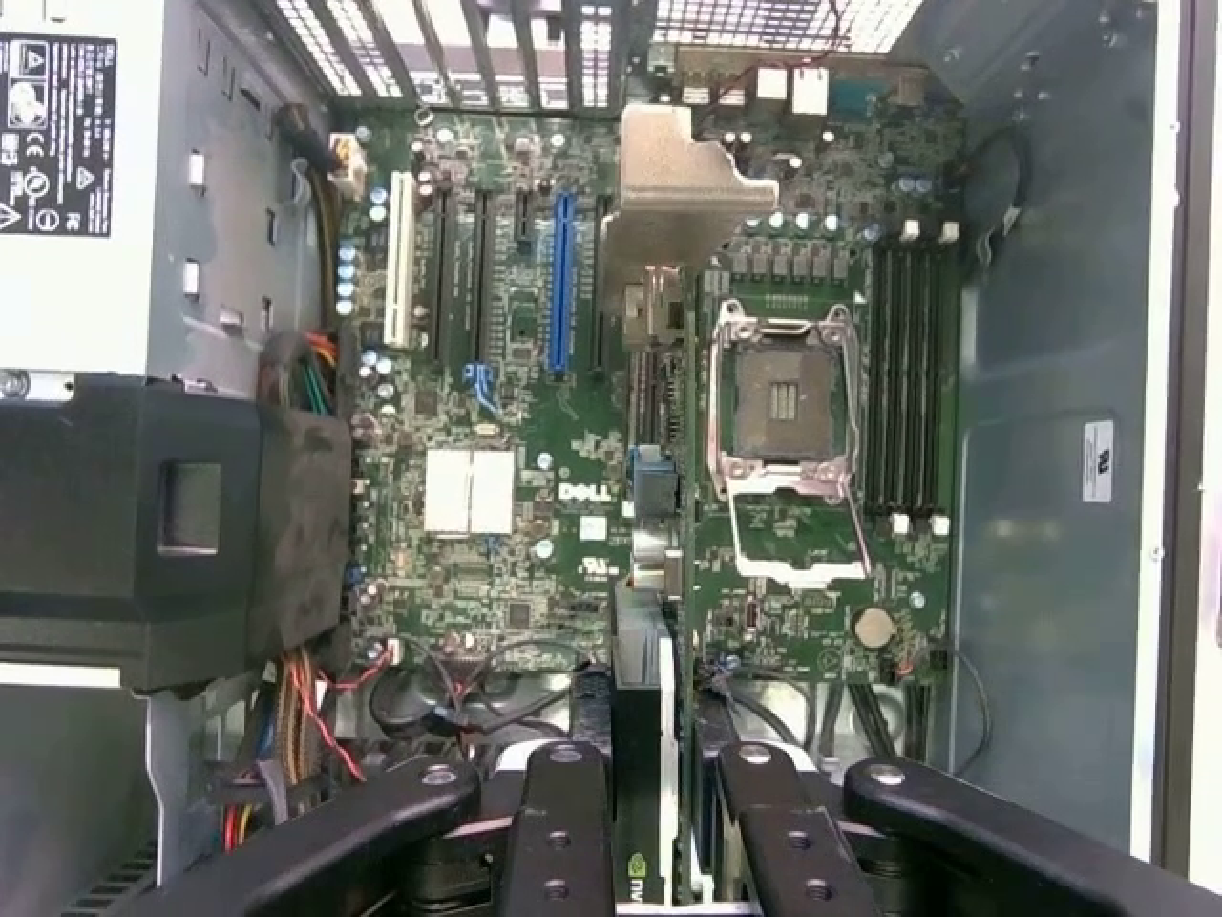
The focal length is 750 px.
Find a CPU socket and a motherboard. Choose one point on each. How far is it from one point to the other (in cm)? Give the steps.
CPU socket: pixel (783, 373), depth: about 38.5 cm
Motherboard: pixel (520, 409), depth: about 38.4 cm
Difference in the image plane: about 13.6 cm
Depth difference = 38.5 - 38.4 = 0.1 cm
Straight-line distance = sqrt(difference in the image plane^2 + depth difference^2) = sqrt(13.6^2 + 0.1^2) = 13.6 cm
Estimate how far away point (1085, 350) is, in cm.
28.6
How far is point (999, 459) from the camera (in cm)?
34.9
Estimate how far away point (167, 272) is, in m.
0.249
